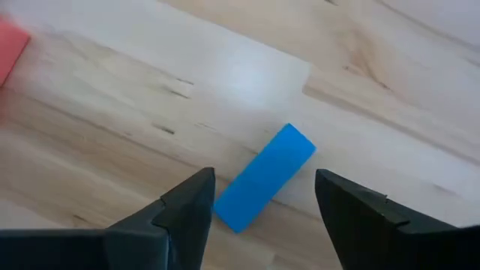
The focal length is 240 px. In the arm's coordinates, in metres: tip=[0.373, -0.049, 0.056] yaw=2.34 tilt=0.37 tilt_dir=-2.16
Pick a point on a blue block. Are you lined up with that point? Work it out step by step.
Blue block: pixel (275, 165)
Where the gripper would land: (265, 164)
Error right in the image ≈ 0.006 m
Error up in the image ≈ -0.001 m
Image right, in the arm's axes = (cos(yaw), sin(yaw)) = (cos(2.34), sin(2.34)) = (-0.696, 0.718)
Image up, in the arm's axes = (-sin(yaw), cos(yaw)) = (-0.718, -0.696)
Move = error right × image right + error up × image up = 0.006 × (-0.696, 0.718) + (-0.001) × (-0.718, -0.696) = (-0.003, 0.005) m
Goal = tip + move = (0.373, -0.049) + (-0.003, 0.005) = (0.370, -0.044) m
Length of the move = √((-0.003)² + 0.005²) = 0.006 m
Lined up (within 0.02 m)? 0.006 < 0.02, so yes
